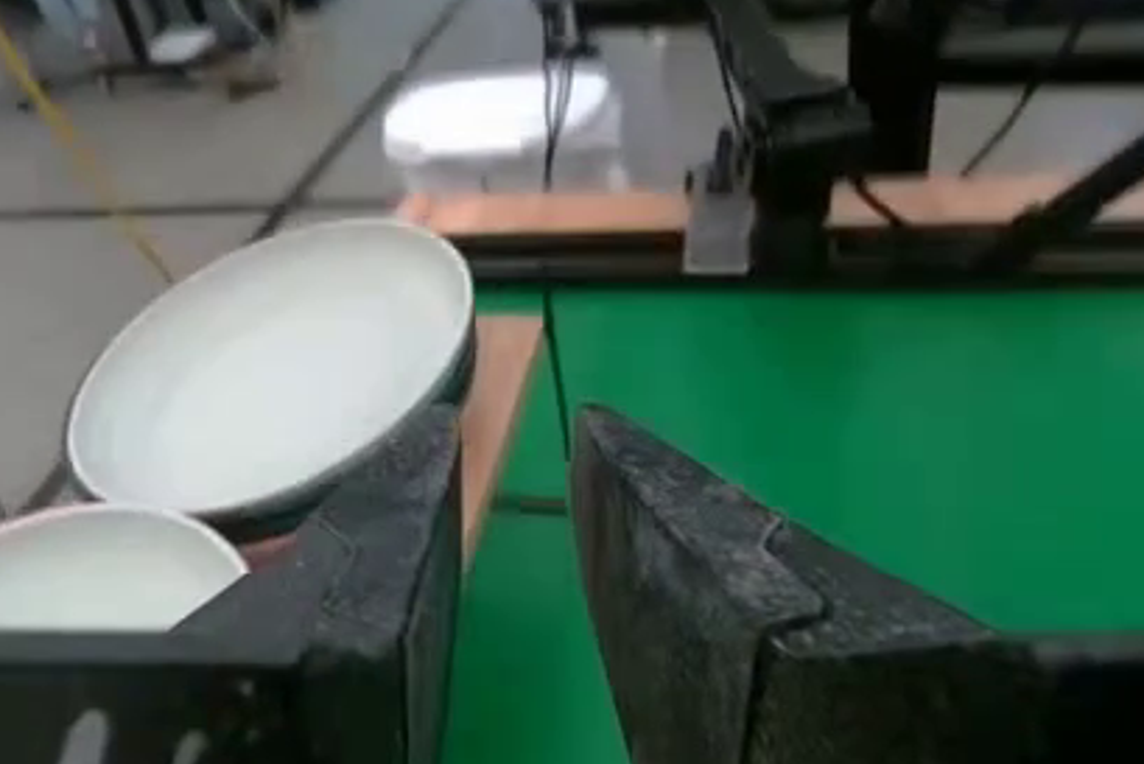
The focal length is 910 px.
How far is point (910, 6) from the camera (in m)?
0.84
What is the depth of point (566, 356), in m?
0.68
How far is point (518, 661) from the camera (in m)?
0.48
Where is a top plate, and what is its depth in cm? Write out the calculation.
Position in the image: (292, 351)
Edges: (89, 491), (452, 249)
Size in pixels = √((452 - 89)² + (491 - 249)²) = 436 px
Actual size ≈ 18.8 cm
Depth = focal length · actual size / size in pixels = 910 · 18.8 / 436 = 39.2 cm
